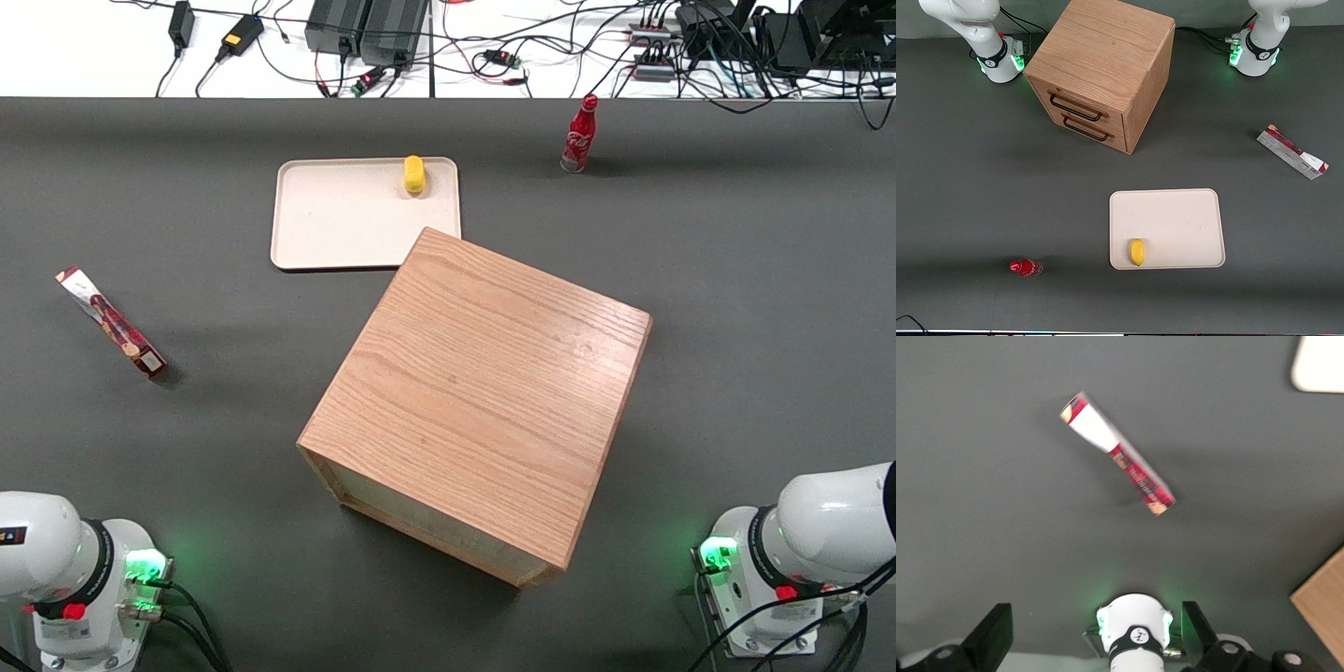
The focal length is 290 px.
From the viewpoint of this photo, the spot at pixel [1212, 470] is 55.2 cm away.
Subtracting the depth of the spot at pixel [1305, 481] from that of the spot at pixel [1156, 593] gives 13.9 cm.
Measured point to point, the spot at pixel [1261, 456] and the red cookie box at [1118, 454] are 26.9 cm apart.
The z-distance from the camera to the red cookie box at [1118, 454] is 48.8 cm.
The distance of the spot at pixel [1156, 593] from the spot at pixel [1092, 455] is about 37.4 cm.
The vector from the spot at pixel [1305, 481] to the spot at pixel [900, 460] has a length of 77.9 cm.
